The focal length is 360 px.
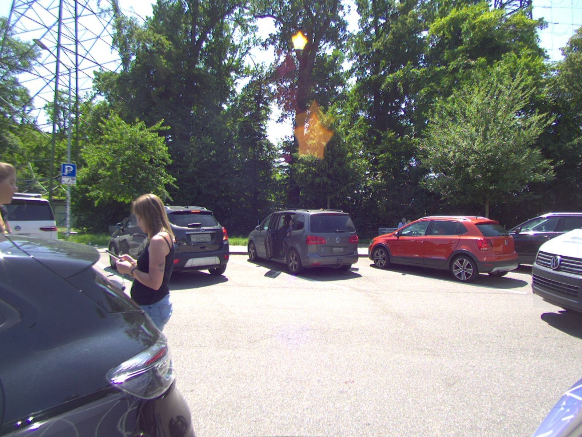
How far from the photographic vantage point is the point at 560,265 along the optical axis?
5.03 meters

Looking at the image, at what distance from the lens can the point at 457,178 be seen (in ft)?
57.6

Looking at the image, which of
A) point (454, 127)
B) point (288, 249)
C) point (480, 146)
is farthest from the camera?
point (454, 127)

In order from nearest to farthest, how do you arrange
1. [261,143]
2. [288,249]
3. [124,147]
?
1. [288,249]
2. [124,147]
3. [261,143]

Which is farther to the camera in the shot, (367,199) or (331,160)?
(367,199)

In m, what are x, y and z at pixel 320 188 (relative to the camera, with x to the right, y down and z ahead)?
(1.49, -1.45, 18.39)

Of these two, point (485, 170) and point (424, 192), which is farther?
point (424, 192)

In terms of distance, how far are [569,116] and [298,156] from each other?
16.6 metres

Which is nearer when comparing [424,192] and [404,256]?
[404,256]

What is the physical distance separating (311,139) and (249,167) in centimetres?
1011

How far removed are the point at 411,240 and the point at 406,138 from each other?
19242mm

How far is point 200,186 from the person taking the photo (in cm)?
2536

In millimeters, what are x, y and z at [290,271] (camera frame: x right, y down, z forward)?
(-11, 1322, 9436)

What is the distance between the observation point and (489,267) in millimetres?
8002

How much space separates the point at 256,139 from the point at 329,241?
64.9ft

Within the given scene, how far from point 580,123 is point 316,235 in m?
21.3

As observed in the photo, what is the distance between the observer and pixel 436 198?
957 inches

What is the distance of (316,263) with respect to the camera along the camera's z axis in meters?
8.74

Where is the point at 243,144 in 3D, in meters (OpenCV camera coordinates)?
(-3.47, -5.21, 26.48)

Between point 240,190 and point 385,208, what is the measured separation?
10.7 m

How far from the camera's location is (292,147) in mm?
25535

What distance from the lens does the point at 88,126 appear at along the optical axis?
27.3 metres

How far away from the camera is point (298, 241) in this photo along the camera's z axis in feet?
30.2
